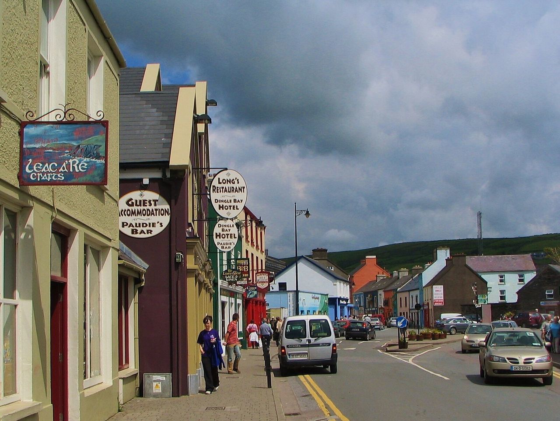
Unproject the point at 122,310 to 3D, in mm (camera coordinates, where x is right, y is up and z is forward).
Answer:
(-3274, -2066, 14023)

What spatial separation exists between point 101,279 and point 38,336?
3730mm

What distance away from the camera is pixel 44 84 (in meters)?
8.52

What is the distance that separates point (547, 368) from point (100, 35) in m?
12.3

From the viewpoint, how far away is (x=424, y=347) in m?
36.8

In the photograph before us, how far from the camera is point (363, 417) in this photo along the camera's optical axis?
11.9 m

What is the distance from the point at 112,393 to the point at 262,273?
27.8 meters

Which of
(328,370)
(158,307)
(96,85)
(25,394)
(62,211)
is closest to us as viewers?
(25,394)

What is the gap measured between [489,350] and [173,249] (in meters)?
8.12

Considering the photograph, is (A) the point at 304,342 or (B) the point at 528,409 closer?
(B) the point at 528,409

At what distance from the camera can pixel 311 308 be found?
254ft

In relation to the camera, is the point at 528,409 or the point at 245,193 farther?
the point at 245,193

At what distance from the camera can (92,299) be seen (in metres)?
10.9

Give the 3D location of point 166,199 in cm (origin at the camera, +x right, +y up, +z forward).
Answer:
(-260, 26, 1553)

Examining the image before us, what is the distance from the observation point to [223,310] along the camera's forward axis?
33.2 meters

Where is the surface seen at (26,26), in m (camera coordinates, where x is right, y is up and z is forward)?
(-2.77, 2.02, 7.39)

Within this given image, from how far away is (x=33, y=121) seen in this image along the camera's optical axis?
23.4 feet

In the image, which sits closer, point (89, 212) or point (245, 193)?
point (89, 212)

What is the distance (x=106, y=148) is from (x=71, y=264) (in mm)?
2849

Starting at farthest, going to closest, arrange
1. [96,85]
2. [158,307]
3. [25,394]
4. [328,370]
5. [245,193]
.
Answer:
[328,370] > [245,193] > [158,307] > [96,85] > [25,394]

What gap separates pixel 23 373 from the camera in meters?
7.37

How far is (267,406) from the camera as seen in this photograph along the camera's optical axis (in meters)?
13.4

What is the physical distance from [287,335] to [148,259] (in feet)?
22.8
